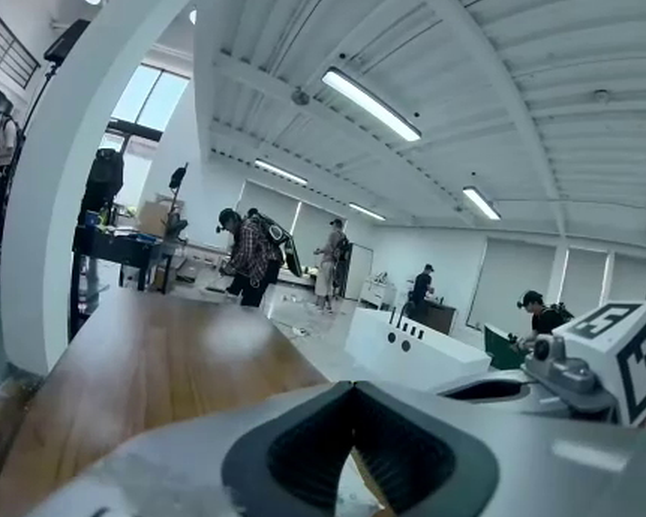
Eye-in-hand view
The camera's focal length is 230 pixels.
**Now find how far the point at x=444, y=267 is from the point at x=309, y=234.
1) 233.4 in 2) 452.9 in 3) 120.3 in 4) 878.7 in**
3

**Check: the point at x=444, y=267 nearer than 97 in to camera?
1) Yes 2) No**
2

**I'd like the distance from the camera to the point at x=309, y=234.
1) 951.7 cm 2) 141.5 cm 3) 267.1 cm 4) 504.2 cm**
4

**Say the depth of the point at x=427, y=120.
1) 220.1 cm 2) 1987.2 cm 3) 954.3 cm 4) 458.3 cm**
1

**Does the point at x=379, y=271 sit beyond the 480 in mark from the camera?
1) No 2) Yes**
1

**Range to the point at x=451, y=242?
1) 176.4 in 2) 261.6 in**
1

